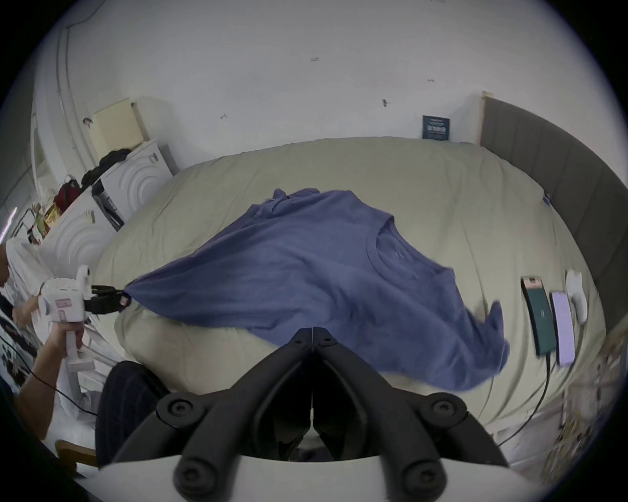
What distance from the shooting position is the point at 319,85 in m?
0.776

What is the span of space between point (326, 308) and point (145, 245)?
2.243 ft

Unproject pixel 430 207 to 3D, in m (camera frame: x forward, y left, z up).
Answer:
(0.410, -0.287, 0.107)

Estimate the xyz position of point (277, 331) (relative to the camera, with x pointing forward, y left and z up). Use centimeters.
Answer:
(27.7, 5.6, -12.5)

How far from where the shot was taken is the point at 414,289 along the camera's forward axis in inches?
10.88

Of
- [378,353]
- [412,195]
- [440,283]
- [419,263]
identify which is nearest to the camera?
[378,353]

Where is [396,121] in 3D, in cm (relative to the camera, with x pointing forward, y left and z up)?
(85.1, -46.7, 72.5)

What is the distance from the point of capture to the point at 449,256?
1.015ft

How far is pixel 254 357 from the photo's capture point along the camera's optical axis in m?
0.255

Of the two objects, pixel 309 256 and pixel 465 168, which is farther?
pixel 465 168

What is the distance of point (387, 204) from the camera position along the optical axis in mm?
443

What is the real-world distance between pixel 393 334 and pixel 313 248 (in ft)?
0.682

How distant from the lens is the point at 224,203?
0.584 m

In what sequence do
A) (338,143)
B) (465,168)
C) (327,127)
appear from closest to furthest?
1. (465,168)
2. (338,143)
3. (327,127)

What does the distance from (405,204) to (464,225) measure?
15.3 cm

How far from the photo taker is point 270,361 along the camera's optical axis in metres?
0.073

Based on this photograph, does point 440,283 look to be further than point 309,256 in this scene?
No

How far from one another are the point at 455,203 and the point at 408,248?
0.240 metres

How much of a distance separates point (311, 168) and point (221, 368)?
651 millimetres

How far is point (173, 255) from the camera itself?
1.472 feet

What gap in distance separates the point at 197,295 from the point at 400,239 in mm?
414

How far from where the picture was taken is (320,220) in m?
0.409

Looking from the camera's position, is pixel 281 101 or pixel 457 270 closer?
pixel 457 270
